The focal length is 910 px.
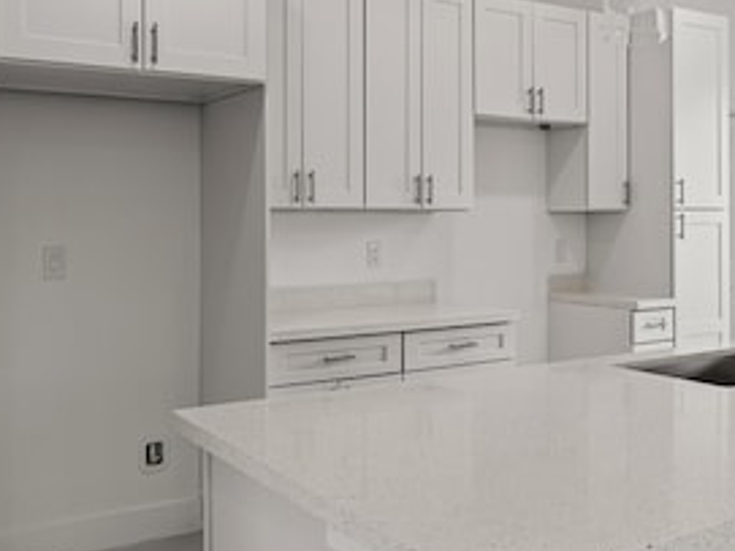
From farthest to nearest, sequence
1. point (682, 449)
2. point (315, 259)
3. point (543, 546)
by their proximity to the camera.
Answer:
point (315, 259) → point (682, 449) → point (543, 546)

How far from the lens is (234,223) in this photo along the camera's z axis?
358cm

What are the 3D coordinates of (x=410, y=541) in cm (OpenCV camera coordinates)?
(6, 35, 123)

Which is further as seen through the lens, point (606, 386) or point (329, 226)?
point (329, 226)

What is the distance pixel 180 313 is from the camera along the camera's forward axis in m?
3.85

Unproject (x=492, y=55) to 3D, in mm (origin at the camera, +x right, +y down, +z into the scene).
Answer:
(579, -1020, 4118)

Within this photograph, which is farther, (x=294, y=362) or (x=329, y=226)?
(x=329, y=226)

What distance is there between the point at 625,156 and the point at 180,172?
2301 mm

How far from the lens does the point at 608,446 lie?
1.70 m

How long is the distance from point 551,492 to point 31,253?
2651 mm

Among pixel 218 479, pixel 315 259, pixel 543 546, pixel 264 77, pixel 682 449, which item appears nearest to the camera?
pixel 543 546

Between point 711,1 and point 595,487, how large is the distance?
493 centimetres

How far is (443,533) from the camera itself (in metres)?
1.26

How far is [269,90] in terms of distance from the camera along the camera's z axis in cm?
341

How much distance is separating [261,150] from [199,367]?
1.04 m

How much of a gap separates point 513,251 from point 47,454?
2.41m

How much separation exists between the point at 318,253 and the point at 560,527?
114 inches

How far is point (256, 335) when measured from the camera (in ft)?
11.3

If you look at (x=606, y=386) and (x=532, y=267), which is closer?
(x=606, y=386)

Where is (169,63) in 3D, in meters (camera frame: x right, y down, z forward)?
(-0.68, -0.73, 3.11)

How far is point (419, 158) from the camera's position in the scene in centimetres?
392

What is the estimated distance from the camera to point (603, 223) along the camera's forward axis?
4.85 metres

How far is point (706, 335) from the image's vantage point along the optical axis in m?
4.67
